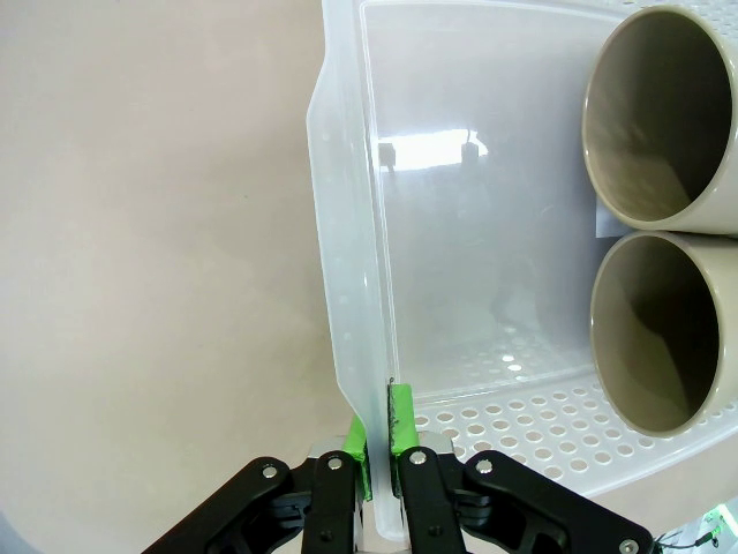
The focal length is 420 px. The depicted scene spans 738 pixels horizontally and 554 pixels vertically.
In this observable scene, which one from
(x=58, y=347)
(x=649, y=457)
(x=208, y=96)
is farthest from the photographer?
(x=58, y=347)

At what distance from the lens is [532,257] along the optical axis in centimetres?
18.9

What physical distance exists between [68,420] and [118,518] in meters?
0.099

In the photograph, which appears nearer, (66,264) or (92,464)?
(66,264)

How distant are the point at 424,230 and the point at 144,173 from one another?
14.4cm

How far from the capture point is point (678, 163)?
0.156 meters

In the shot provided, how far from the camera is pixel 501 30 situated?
16.0 centimetres

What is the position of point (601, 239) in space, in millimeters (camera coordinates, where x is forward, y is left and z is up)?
(188, -117, 22)

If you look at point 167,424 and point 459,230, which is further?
point 167,424

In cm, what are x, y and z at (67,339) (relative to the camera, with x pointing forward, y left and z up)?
(21.5, 19.1, -3.6)

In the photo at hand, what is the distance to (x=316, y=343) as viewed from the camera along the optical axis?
0.692 feet

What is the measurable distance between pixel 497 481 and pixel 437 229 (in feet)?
0.396

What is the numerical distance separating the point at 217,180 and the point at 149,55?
8.0cm

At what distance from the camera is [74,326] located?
0.213 meters

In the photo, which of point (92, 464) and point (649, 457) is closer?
point (649, 457)

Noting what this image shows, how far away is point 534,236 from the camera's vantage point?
186mm

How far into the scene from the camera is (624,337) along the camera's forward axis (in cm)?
16.7

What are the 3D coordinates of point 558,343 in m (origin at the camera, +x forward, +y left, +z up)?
(0.200, -0.098, -0.031)

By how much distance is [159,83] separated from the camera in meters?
0.176

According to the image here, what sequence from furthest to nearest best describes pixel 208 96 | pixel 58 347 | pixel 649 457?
pixel 58 347 > pixel 208 96 > pixel 649 457

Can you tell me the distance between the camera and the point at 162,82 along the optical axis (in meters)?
0.176

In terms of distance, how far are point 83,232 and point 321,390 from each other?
0.533 feet

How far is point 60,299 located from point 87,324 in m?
0.025
